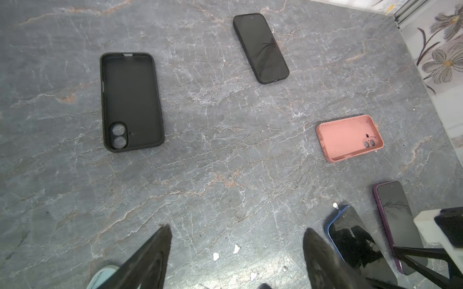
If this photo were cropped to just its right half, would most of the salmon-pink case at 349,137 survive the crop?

yes

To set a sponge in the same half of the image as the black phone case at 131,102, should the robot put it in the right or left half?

left

